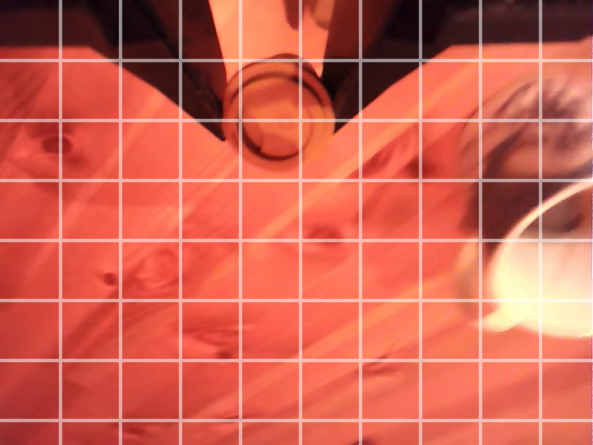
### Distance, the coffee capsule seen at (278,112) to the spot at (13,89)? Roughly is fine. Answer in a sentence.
I'd say 0.18 meters.

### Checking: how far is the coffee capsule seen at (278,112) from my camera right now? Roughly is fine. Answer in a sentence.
I'd estimate 0.11 meters.

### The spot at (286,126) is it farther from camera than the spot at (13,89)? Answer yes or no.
No

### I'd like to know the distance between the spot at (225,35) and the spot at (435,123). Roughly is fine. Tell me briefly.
Estimated: 0.11 meters.

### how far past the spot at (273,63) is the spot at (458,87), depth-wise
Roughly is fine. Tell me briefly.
Around 0.09 meters, I think.

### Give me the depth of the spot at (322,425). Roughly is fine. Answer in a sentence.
Its depth is about 0.39 meters.

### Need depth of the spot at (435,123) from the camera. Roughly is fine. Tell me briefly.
Around 0.21 meters.

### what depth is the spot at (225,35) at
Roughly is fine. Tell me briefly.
Approximately 0.19 meters.

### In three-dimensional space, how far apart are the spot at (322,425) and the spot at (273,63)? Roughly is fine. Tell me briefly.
roughly 0.37 meters

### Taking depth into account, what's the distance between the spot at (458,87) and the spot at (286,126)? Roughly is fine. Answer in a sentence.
It's about 0.12 meters.

